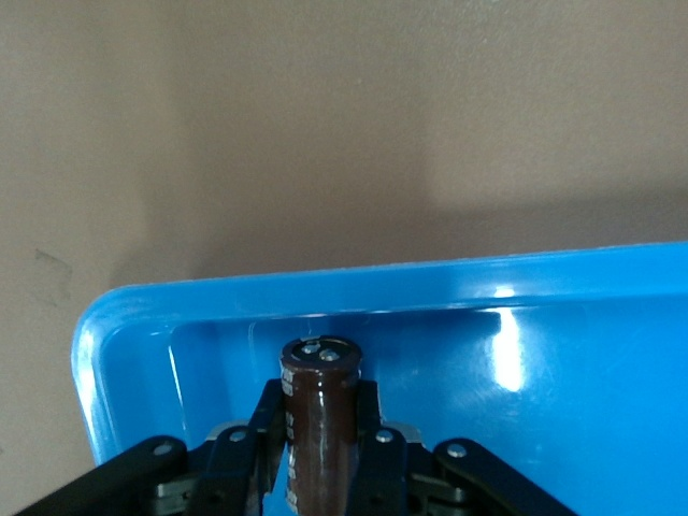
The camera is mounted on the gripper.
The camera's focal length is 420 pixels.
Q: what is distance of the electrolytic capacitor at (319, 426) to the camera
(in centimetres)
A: 14.2 cm.
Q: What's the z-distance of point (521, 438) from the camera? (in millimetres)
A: 161 mm.
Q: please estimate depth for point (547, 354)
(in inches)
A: 6.0 in.
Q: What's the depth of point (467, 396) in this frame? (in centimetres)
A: 16.3 cm.
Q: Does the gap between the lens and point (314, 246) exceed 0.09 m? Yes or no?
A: Yes.
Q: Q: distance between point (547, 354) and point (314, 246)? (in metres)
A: 0.097 m.
